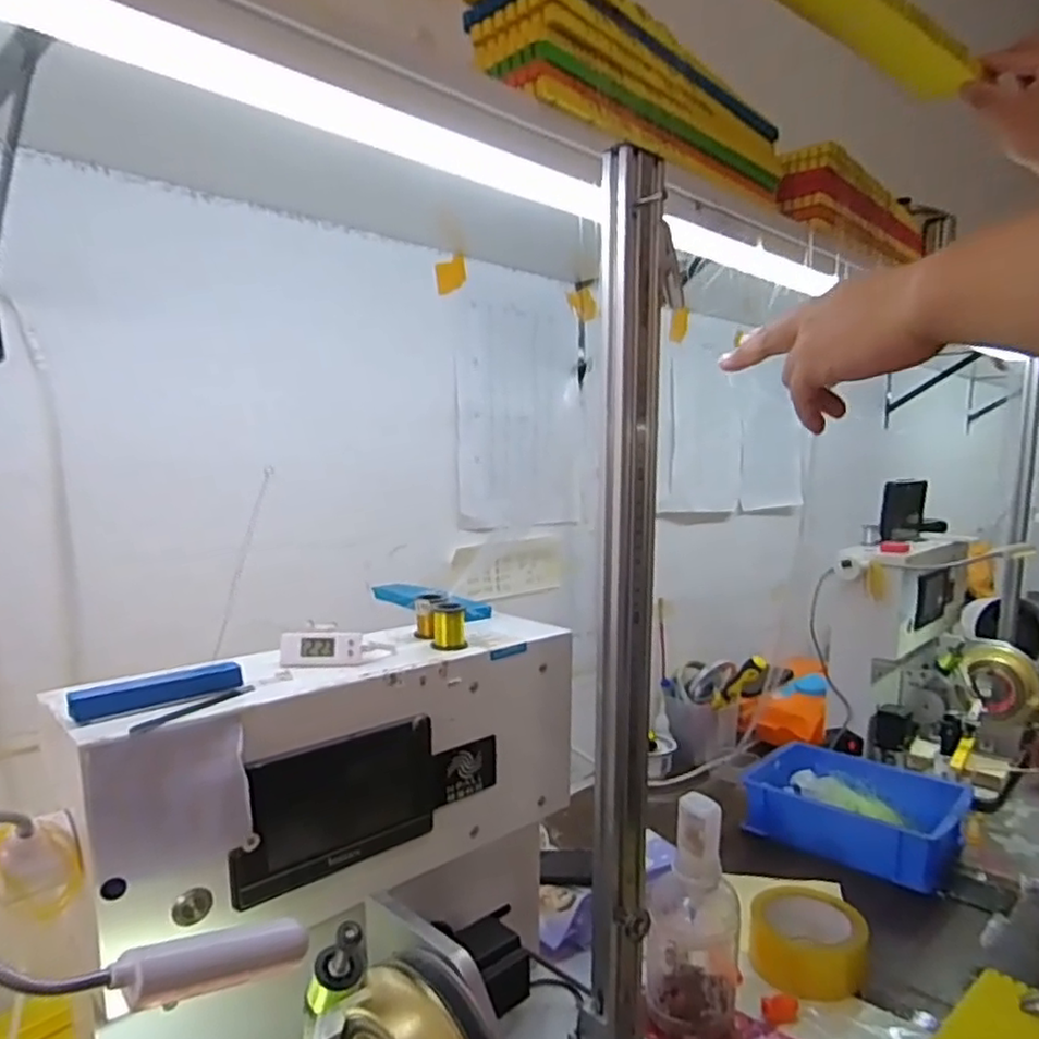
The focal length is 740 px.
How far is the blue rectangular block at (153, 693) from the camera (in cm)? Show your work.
Edge pixels: (67, 709), (241, 673)
Actual size ~ 9.9 cm
Size in the image = sqrt((241 - 67)**2 + (709 - 673)**2) = 178 px
Distance = focal length * actual size / size in the image = 740 * 9.9 / 178 = 41.2 cm
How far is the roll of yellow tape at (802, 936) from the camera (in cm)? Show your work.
Edge pixels: (748, 943), (869, 943)
Actual size ~ 11.8 cm
Size in the image = 869 - 748 = 121 px
Distance = focal length * actual size / size in the image = 740 * 11.8 / 121 = 72.2 cm
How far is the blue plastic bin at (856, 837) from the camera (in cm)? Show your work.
Edge pixels: (742, 787), (962, 844)
Actual size ~ 29.5 cm
Size in the image = sqrt((962 - 742)**2 + (844 - 787)**2) = 227 px
Distance = focal length * actual size / size in the image = 740 * 29.5 / 227 = 96.2 cm
